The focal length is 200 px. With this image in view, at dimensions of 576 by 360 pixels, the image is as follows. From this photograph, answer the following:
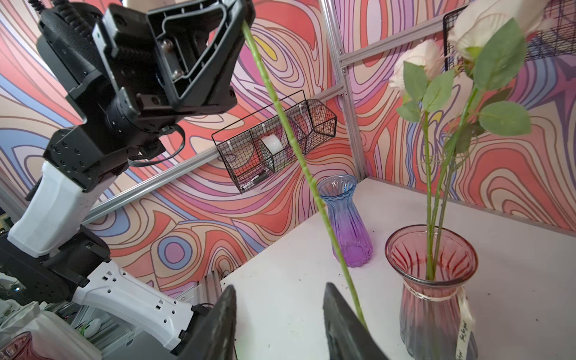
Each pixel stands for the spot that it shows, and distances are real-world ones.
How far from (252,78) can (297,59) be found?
0.182m

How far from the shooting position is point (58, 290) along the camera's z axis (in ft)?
1.023

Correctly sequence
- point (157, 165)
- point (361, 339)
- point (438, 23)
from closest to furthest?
point (361, 339) → point (438, 23) → point (157, 165)

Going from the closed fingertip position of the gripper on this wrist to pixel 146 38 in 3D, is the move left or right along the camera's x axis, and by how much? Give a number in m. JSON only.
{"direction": "left", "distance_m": 0.096}

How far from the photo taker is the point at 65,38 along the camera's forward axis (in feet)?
0.608

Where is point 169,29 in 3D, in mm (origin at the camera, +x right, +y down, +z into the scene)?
(-79, -104, 149)

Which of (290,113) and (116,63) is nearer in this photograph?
(116,63)

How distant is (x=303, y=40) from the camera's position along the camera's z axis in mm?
704

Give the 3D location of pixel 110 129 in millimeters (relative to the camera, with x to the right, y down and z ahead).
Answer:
(-187, -53, 227)

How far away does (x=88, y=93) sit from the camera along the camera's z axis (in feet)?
0.685

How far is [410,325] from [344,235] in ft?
0.715

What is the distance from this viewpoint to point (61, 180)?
0.240m

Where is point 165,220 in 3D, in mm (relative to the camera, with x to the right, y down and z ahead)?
(-359, 126, 651)

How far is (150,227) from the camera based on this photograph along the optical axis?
2.092 ft

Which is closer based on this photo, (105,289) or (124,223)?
(105,289)

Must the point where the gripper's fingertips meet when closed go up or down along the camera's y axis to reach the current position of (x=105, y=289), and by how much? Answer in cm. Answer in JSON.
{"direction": "down", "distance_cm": 12.5}

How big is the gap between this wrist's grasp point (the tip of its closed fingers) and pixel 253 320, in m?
0.520

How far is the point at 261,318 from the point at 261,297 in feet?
0.190

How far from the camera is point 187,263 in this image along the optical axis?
0.706 m

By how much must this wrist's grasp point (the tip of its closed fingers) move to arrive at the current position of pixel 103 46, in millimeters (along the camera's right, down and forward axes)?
(-121, -139, 48)

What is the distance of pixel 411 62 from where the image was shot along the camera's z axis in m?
0.306

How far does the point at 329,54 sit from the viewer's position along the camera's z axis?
75.5 centimetres

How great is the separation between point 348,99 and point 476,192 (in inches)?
19.50

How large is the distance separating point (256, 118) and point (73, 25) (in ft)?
1.717

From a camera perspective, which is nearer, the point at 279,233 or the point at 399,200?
the point at 399,200

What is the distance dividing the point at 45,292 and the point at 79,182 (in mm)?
221

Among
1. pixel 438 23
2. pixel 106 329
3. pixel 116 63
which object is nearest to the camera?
pixel 116 63
